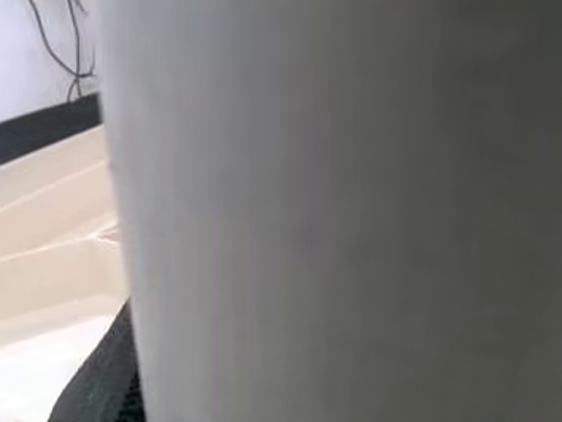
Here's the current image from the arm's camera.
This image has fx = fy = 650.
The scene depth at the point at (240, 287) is 5.1 cm.
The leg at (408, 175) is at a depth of 4.5 cm.
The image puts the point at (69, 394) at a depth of 6.9 cm.
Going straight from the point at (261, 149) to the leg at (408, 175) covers 1.1 cm.
